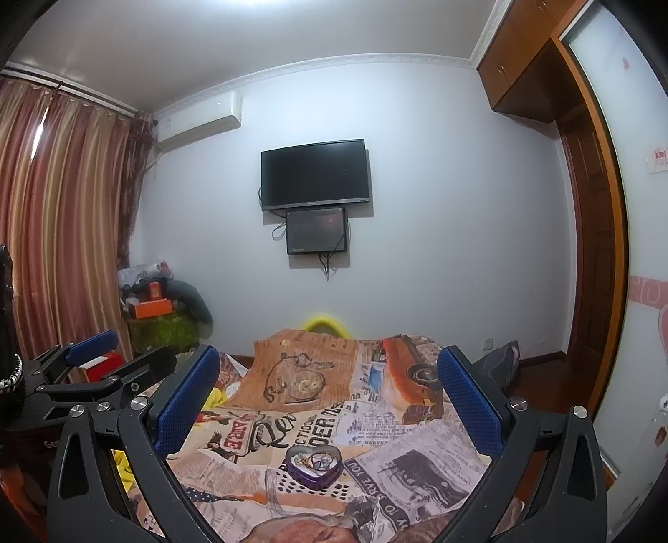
[request] In this picture, how far from the camera is pixel (408, 345), in metres? Number only.
[reply] 0.99
[request] Which is farther out, pixel (533, 290) or pixel (144, 355)?
[reply] pixel (533, 290)
[request] what depth is pixel (271, 74) at
(in metres) Number only.
[reply] 1.67
[request] Pick the nearer of pixel (430, 278) and pixel (193, 370).
[reply] pixel (193, 370)
[request] Estimate the distance between the camera and pixel (175, 286). (in metres) Number only.
[reply] 1.66
[request] Can you measure pixel (175, 286) to pixel (408, 345), in metres? Number only.
[reply] 1.60
